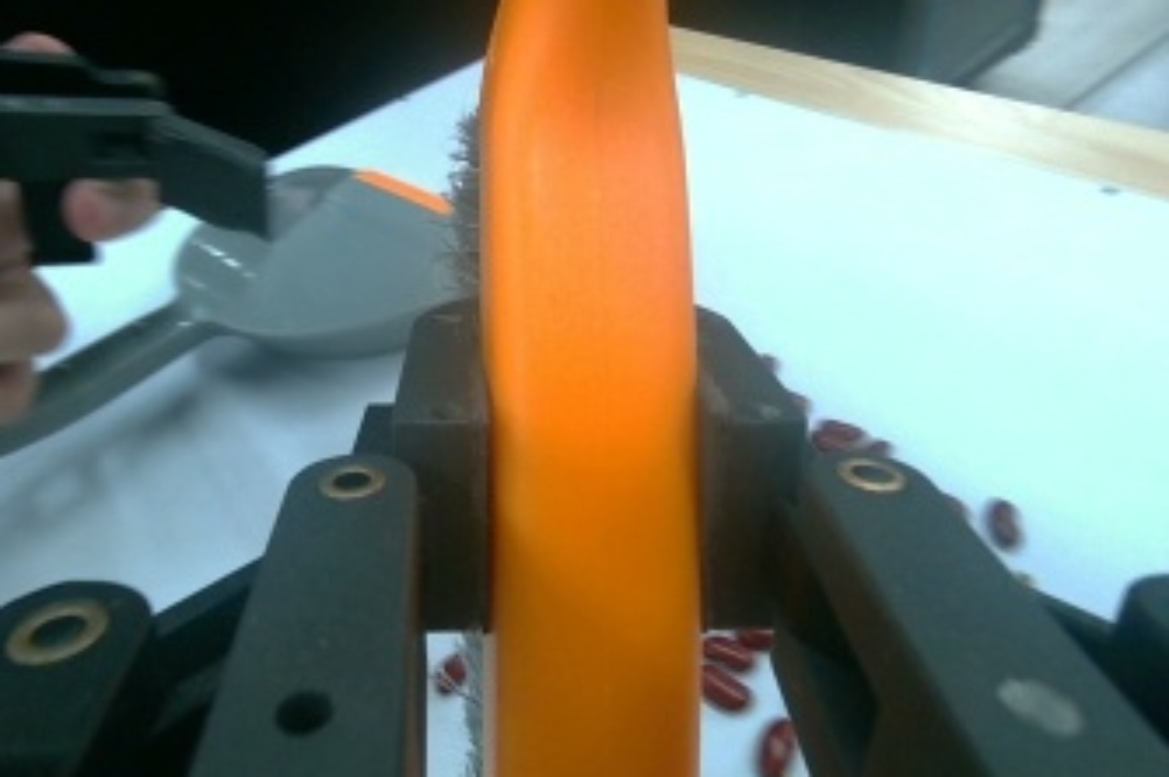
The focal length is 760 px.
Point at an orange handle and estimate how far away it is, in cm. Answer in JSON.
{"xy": [586, 386], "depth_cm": 7.4}
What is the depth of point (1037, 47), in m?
1.862
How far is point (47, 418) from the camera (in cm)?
30.0
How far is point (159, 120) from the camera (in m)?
0.205
